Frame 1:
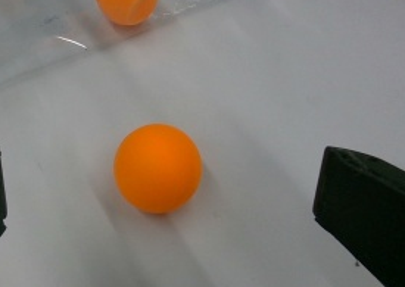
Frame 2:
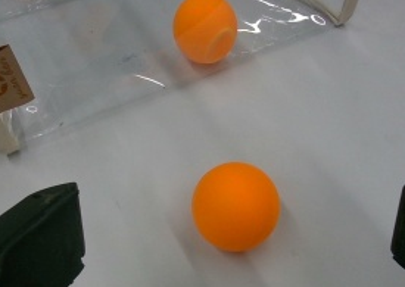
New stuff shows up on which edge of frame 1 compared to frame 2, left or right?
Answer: right
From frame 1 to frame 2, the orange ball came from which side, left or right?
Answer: left
